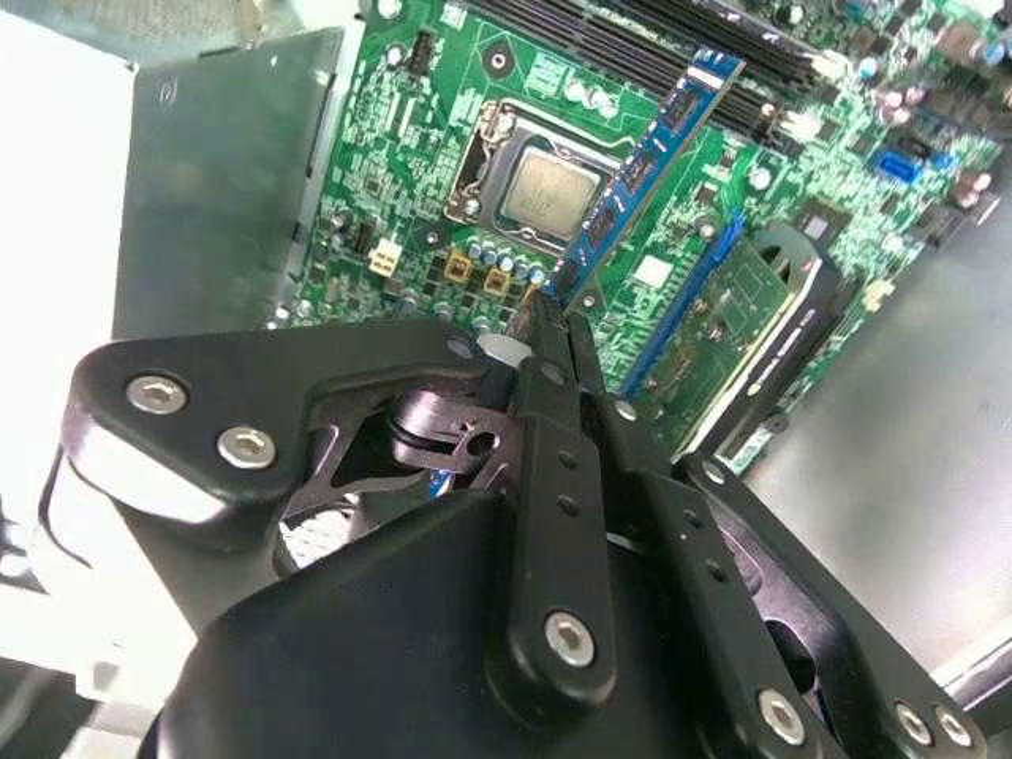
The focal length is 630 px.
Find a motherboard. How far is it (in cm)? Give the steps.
Position in the image: (838, 157)
Endpoints: (352, 84), (914, 259)
Size in the image = sqrt((914 - 352)^2 + (259 - 84)^2) = 589 px
Actual size ≈ 24.4 cm
Depth = focal length * actual size / size in the image = 630 * 24.4 / 589 = 26.1 cm
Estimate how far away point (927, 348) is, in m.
0.249
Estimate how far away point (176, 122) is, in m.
0.131
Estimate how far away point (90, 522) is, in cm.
7.5
